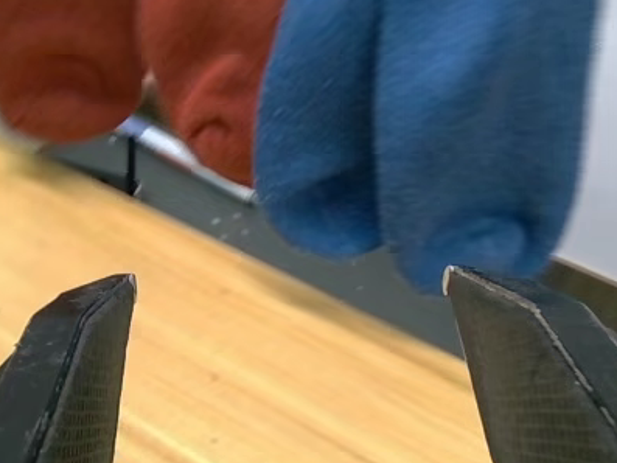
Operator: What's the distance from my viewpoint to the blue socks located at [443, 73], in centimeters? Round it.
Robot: 21 centimeters.
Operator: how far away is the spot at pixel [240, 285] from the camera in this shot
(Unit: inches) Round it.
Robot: 12 inches.
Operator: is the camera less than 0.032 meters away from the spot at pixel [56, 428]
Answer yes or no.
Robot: No.
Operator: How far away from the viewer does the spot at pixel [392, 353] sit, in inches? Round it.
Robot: 11 inches.
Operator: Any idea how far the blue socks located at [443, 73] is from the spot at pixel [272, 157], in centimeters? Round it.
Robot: 7 centimeters.
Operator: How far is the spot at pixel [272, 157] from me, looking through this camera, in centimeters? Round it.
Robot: 24 centimeters.
